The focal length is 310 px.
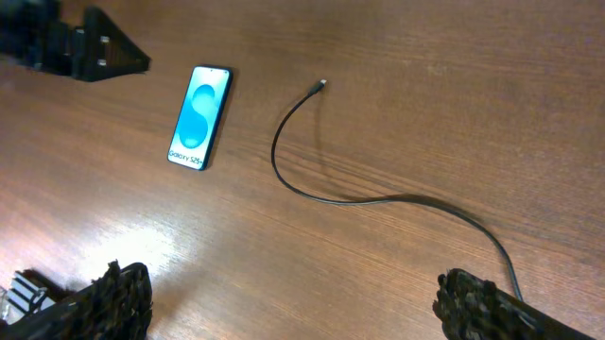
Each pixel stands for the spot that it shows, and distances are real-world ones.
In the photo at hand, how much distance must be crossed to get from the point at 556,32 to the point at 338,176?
282 mm

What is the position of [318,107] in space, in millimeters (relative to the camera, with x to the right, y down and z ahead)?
(25, -83, 413)

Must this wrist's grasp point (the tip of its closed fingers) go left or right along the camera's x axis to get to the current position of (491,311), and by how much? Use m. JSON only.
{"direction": "right", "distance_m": 0.046}

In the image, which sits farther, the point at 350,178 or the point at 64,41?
the point at 350,178

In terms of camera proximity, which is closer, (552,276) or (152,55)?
(552,276)

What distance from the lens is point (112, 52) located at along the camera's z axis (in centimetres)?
29.3

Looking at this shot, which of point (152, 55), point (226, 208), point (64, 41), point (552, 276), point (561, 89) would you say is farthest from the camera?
point (152, 55)

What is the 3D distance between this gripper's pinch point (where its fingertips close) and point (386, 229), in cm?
28.5

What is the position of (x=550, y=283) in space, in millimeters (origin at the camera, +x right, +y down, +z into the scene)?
(246, 113, 297)

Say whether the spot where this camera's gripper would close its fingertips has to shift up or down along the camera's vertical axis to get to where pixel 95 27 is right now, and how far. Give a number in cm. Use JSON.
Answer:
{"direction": "up", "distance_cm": 16.1}

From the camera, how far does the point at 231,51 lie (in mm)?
479

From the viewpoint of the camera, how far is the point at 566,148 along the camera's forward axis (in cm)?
30.9

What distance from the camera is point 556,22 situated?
329 mm

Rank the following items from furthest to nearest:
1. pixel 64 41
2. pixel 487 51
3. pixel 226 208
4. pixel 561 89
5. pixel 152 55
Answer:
pixel 152 55, pixel 226 208, pixel 487 51, pixel 561 89, pixel 64 41

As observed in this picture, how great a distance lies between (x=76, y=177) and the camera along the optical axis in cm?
56.4

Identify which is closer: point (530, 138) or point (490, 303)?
point (490, 303)

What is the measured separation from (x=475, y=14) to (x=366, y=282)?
0.342 meters

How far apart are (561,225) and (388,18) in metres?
0.305

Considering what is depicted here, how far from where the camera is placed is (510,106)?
332mm

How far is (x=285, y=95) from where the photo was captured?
0.432m

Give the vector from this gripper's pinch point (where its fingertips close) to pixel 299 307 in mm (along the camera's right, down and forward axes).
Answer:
(0, 138, 287)

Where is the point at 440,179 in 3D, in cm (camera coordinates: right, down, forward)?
(16.0, 1.2, 34.5)

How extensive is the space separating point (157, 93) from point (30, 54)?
259mm

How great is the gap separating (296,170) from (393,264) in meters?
0.167

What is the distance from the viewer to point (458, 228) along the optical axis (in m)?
0.332

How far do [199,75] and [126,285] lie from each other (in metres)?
0.452

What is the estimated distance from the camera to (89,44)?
0.269 m
